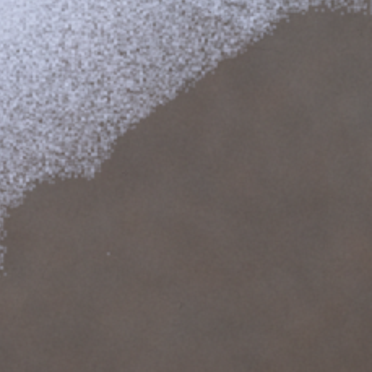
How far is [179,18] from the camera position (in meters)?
0.119

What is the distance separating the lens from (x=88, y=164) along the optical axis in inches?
4.91

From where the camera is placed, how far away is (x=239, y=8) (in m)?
0.117

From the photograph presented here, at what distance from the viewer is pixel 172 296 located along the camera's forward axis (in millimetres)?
130

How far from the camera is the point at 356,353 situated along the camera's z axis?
12.6cm

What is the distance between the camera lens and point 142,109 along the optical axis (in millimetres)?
122

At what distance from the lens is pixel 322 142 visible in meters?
0.123
